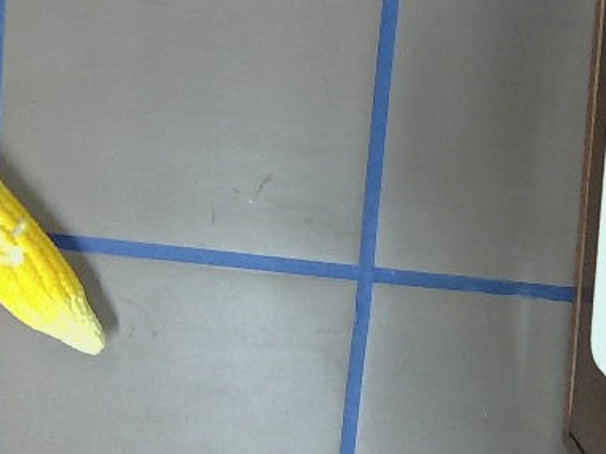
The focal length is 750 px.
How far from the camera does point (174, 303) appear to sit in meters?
0.496

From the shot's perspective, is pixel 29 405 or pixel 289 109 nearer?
pixel 289 109

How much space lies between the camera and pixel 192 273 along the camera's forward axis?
49.2 cm

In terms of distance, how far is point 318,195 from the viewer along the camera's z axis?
1.565 ft

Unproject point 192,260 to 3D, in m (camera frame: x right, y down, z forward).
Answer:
(-0.071, 0.022, 0.491)

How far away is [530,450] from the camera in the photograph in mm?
495

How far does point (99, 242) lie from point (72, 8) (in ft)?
0.475

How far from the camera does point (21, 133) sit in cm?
48.5

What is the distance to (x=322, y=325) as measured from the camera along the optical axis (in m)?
0.490

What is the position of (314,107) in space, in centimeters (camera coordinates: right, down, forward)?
(0.8, -7.4, 46.7)

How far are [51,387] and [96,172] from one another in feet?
0.487

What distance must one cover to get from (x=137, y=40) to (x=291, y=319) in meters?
0.198

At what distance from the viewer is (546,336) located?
48.2cm

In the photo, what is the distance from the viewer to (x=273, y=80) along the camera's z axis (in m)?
0.466

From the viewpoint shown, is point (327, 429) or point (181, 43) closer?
point (181, 43)

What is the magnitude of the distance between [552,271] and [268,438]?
0.720 feet

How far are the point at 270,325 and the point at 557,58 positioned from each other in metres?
0.250

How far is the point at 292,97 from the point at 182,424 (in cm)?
22.8

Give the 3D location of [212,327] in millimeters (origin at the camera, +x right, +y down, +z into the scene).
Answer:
(-58, 66, 497)

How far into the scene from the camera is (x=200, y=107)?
0.473 meters
